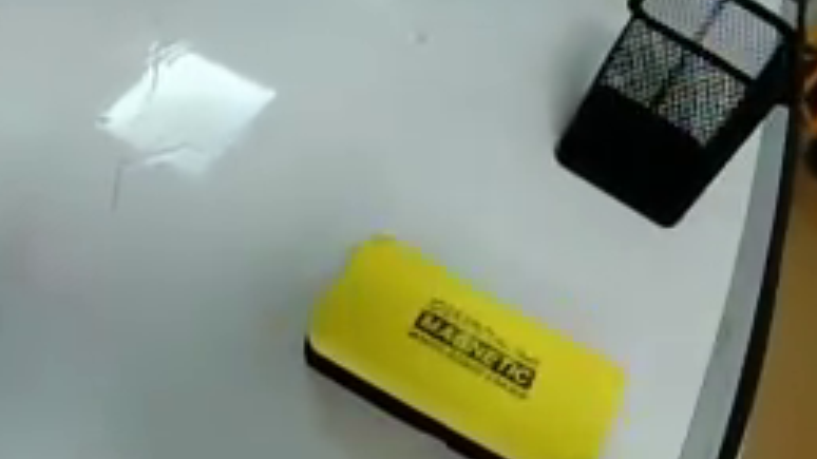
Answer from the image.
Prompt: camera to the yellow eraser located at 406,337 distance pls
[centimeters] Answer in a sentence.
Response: The yellow eraser located at 406,337 lies at roughly 23 centimeters from the camera.

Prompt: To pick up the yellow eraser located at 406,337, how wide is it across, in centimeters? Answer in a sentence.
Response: A grasp on the yellow eraser located at 406,337 requires a jaw opening of about 5 centimeters.

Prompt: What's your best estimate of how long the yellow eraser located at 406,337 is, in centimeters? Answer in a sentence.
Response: End to end, the yellow eraser located at 406,337 spans about 11 centimeters.

